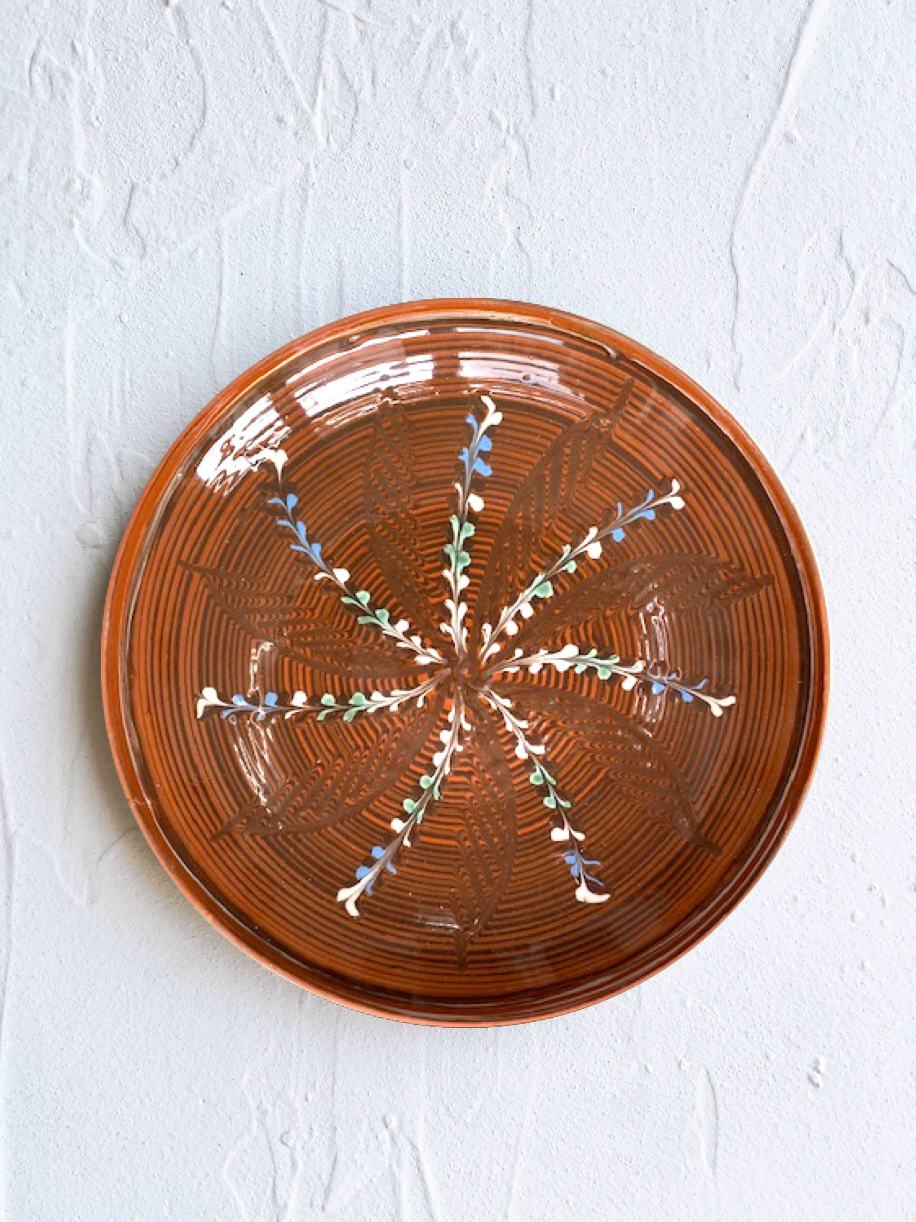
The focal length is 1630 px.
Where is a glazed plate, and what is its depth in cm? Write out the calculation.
Location: (464, 661)
Edges: (156, 470), (772, 857)
Size in pixels = √((772 - 156)² + (857 - 470)²) = 727 px
True size ≈ 22.0 cm
Distance = focal length · true size / size in pixels = 1630 · 22.0 / 727 = 49.3 cm
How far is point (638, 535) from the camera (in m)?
0.495
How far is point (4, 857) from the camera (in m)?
0.503
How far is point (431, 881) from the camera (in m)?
0.496
